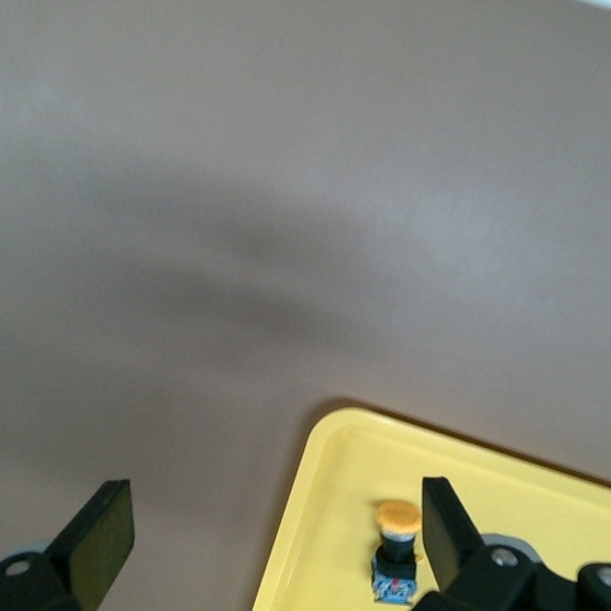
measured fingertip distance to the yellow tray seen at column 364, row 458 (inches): 10.7
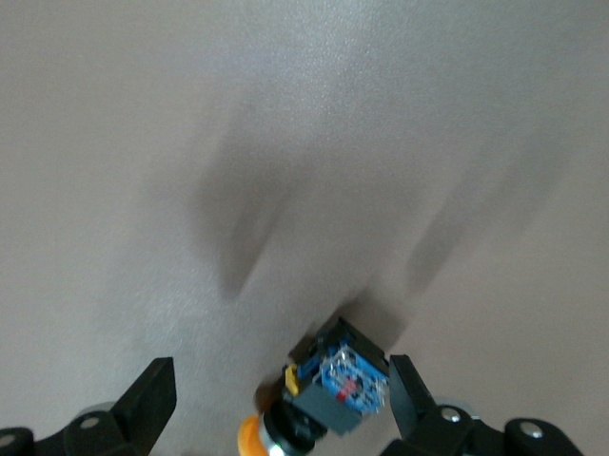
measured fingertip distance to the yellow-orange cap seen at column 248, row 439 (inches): 2.0
